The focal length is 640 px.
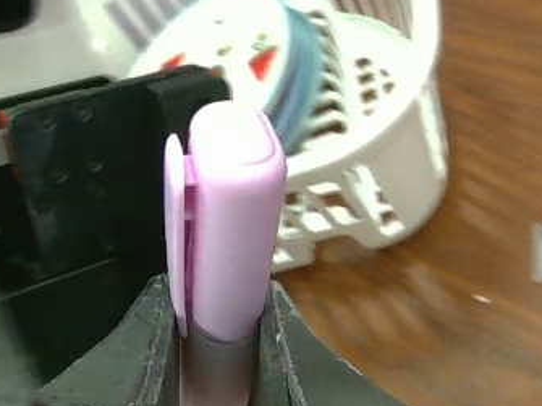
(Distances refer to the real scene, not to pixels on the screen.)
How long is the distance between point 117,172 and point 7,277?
41 millimetres

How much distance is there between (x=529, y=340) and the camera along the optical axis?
42.2 cm

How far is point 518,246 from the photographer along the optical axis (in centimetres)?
45.8

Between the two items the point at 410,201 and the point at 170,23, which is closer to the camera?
the point at 410,201

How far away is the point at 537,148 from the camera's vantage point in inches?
19.37

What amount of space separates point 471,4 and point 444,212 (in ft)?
0.71

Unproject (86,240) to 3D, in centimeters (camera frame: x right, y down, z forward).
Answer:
(-5.1, 1.0, 17.4)

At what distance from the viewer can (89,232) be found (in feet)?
0.57

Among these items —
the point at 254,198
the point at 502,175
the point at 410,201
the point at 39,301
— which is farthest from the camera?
the point at 502,175

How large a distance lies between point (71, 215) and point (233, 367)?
0.237ft

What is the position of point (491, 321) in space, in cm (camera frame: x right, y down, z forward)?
(14.8, 8.0, 43.9)

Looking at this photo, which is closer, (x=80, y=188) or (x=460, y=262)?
(x=80, y=188)

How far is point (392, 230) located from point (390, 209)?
0.02 m

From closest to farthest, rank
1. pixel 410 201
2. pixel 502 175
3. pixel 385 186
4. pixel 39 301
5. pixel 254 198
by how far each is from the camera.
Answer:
1. pixel 254 198
2. pixel 39 301
3. pixel 385 186
4. pixel 410 201
5. pixel 502 175

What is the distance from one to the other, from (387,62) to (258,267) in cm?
51.4

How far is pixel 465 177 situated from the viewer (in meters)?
0.50

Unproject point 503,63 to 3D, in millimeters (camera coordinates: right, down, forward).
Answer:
(193, -116, 545)

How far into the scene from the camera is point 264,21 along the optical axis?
0.55 meters

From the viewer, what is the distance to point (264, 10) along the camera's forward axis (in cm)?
55.5

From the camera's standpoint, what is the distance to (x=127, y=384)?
8.4cm

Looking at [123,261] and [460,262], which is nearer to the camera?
[123,261]

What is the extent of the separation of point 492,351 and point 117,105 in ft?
1.12

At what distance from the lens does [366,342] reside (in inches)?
18.40
